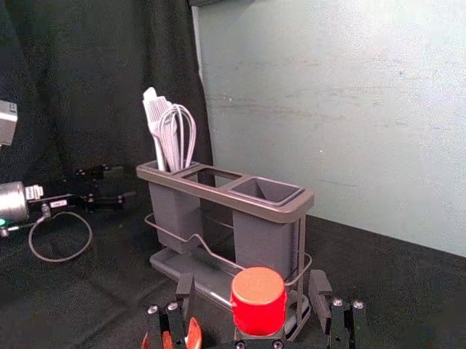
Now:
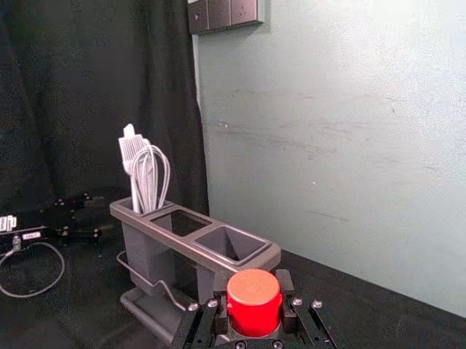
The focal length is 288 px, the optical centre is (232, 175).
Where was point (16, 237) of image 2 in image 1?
[44, 205]
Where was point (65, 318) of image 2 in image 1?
[99, 280]
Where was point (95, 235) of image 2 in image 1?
[120, 201]
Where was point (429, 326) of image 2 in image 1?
[445, 269]
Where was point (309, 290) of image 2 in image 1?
[329, 245]
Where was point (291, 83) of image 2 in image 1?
[297, 51]
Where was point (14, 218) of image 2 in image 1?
[40, 187]
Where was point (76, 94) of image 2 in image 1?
[79, 70]
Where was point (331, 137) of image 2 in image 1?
[338, 103]
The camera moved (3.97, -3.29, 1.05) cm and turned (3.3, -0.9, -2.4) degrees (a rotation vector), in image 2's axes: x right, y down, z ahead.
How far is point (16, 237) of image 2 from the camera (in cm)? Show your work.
In image 1: (44, 205)
Lens distortion: small
Corrected for the turn = (44, 205) rotated by (-3.3, 0.9, 2.4) degrees = (48, 214)
Shift in x = 48 - 16 = 32 px
Pixels from centre = 48 - 232 = -184 px
Depth = (focal length * move right - pixels from centre * move ahead) / shift = (288 * 3.97 - (-184) * 1.05) / 32 = (1143.36 - (-193.2)) / 32 = 1336.56 / 32 = 41.8 cm
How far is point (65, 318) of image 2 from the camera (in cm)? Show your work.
In image 1: (99, 280)
Lens distortion: small
Corrected for the turn = (99, 280) rotated by (-3.3, 0.9, 2.4) degrees = (97, 293)
Shift in x = 97 - 65 = 32 px
Pixels from centre = 97 - 232 = -135 px
Depth = (focal length * move right - pixels from centre * move ahead) / shift = (288 * 3.97 - (-135) * 1.05) / 32 = (1143.36 - (-141.75)) / 32 = 1285.11 / 32 = 40.2 cm
